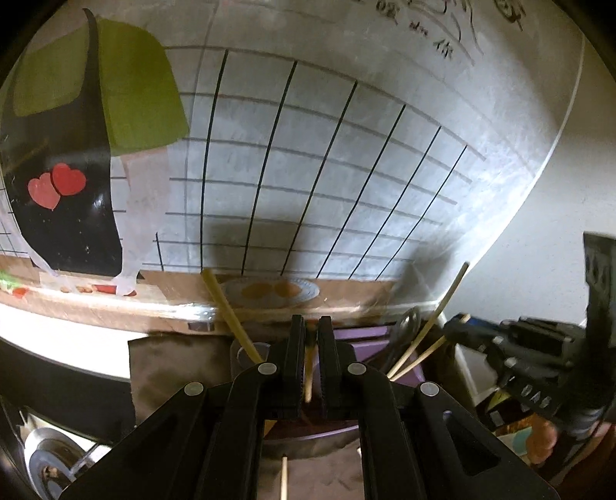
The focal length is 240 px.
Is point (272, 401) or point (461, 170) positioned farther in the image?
point (461, 170)

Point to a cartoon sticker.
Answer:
(69, 185)

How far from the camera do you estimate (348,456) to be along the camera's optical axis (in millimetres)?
214

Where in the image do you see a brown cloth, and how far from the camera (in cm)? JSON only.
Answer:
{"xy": [173, 369], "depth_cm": 22.0}

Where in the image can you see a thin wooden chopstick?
(308, 369)

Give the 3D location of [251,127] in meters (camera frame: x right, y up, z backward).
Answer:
(-0.037, 0.083, -0.129)

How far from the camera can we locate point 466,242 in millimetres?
277

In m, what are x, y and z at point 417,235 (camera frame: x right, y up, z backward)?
(0.120, 0.027, -0.243)

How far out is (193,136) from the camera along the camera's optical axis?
12.3 cm

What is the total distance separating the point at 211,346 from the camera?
260 mm

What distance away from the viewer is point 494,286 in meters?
0.286

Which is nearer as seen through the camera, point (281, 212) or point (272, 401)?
point (272, 401)

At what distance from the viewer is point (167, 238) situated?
0.176 m

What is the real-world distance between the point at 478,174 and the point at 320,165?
0.174 m

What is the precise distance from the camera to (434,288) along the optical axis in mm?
354

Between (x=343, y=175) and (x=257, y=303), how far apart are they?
0.176 m

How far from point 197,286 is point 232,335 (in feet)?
0.288

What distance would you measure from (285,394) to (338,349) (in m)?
0.033

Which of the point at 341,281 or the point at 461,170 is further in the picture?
the point at 341,281

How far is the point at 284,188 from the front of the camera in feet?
0.556

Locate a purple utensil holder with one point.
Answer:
(358,346)
